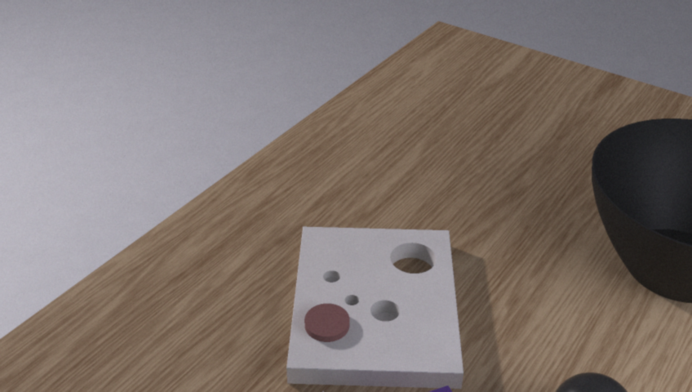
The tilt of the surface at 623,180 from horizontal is 63°.
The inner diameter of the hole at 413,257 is 4.6 cm.
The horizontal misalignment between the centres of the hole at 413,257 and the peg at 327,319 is 12.4 cm.
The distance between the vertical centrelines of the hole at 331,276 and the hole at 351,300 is 3.8 cm.
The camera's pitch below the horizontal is 38°.
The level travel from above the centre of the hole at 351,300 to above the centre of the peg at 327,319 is 3.9 cm.
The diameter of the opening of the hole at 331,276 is 1.7 cm.
